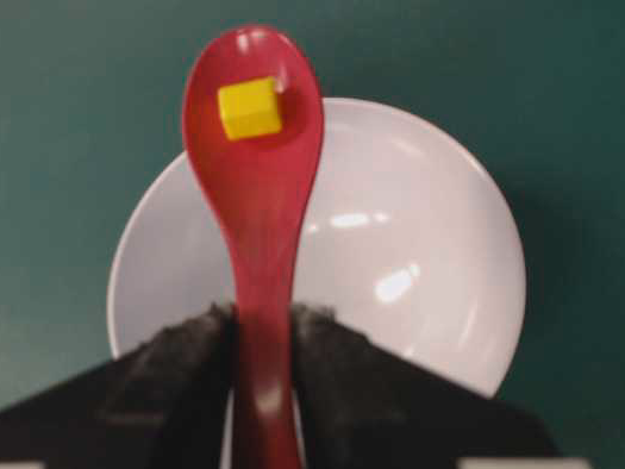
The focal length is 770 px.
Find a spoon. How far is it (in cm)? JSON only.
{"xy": [257, 179], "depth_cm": 17.5}
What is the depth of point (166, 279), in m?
0.319
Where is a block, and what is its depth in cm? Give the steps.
Pixel: (249, 110)
Edges: (220, 114), (278, 103)
Apparent span = √((278 − 220)² + (114 − 103)²) = 59 px
Physical span ≈ 1.3 cm
Depth = focal length × physical span / apparent span = 770 × 1.3 / 59 = 17.0 cm
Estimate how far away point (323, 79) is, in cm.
38.6
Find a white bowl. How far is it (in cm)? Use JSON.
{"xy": [411, 249], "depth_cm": 32.7}
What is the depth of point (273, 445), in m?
0.156
